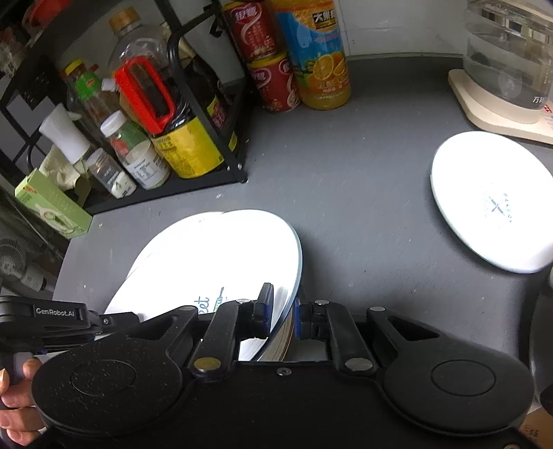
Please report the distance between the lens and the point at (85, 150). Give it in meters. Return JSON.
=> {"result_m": 0.312}
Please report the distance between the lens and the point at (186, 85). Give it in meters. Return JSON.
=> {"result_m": 0.200}
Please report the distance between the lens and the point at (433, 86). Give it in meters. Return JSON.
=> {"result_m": 0.329}
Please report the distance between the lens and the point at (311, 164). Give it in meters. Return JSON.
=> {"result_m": 0.303}
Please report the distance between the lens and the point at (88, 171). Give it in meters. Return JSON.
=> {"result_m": 0.332}
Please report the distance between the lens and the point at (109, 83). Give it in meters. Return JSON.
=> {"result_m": 0.235}
